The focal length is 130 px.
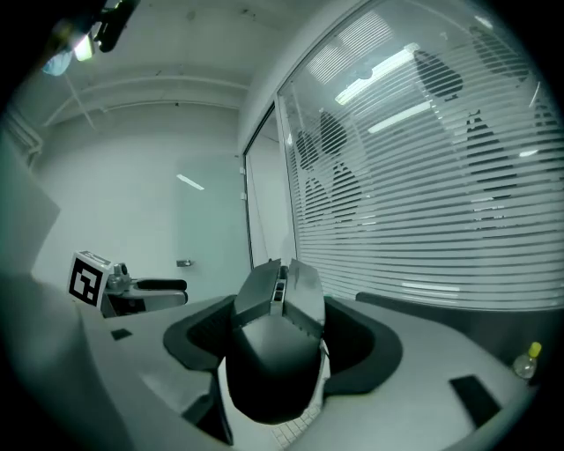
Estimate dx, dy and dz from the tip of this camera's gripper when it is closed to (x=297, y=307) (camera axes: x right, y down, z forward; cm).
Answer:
(1.7, -0.1, -2.5)

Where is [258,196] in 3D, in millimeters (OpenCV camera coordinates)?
(-273, -384, 1492)

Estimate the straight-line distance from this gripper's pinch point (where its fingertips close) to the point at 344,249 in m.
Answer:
0.483

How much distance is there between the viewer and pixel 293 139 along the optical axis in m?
0.751

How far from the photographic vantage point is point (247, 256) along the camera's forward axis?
1.499 m

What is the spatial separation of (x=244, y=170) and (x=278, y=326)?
1739 millimetres

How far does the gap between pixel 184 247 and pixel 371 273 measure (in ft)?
5.312

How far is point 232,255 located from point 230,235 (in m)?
0.220

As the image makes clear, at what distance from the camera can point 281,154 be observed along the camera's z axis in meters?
0.768

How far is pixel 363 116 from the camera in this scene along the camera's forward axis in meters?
0.381

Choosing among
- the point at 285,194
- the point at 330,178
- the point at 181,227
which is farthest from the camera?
the point at 181,227

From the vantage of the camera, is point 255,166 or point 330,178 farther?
point 255,166

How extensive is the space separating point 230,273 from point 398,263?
1492mm

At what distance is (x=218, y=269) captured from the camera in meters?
1.374

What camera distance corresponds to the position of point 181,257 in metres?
1.238

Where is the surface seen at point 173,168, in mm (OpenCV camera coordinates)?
(-1292, -730, 1234)

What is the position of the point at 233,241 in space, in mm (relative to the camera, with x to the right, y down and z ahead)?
(-548, 131, 1456)

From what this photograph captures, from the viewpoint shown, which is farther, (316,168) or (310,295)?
(316,168)

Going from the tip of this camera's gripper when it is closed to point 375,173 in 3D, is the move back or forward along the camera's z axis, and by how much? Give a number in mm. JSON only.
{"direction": "forward", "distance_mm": 283}

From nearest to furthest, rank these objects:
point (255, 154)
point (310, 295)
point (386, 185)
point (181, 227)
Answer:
point (310, 295) → point (386, 185) → point (181, 227) → point (255, 154)

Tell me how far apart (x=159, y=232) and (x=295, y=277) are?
67.78 inches

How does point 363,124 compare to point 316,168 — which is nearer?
point 363,124

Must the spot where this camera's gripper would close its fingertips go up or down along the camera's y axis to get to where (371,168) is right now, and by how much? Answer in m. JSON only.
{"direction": "up", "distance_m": 0.275}

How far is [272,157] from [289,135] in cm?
44.6

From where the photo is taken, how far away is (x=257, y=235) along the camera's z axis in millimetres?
1574

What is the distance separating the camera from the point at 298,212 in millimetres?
742

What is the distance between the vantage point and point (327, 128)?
21.19 inches
